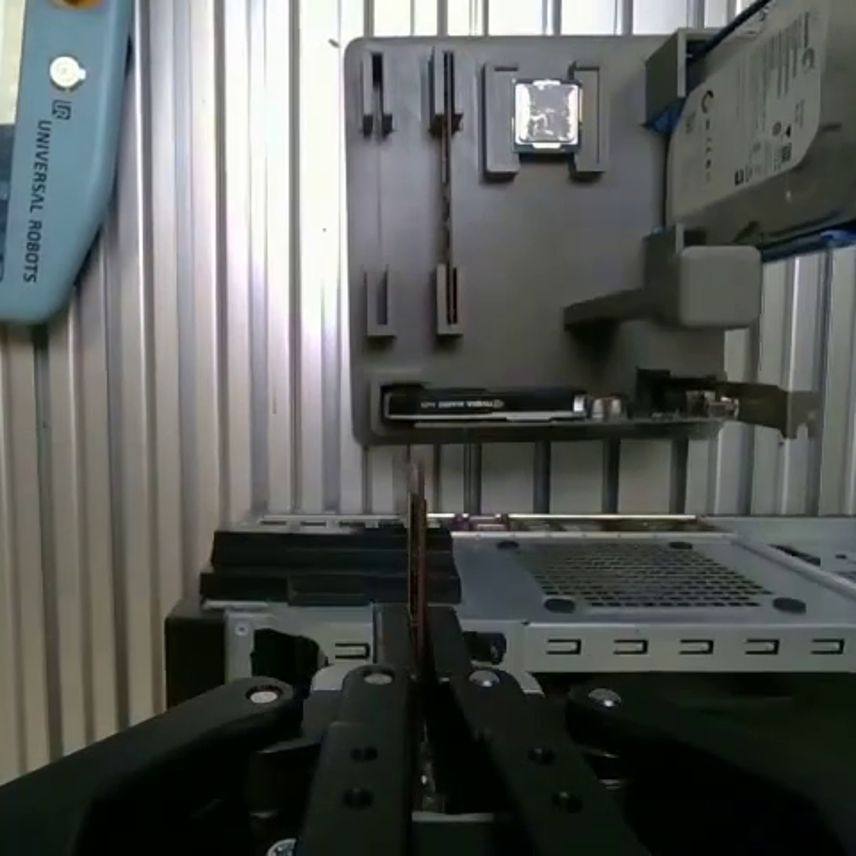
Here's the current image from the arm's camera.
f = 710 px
<question>is the square silver processor seen at [548, 106] thinner than 0.07 m across</question>
<answer>yes</answer>
<question>What's the camera depth reading for the square silver processor seen at [548, 106]? Give it in meters. No need to be exact.</question>
<answer>approx. 0.36 m</answer>
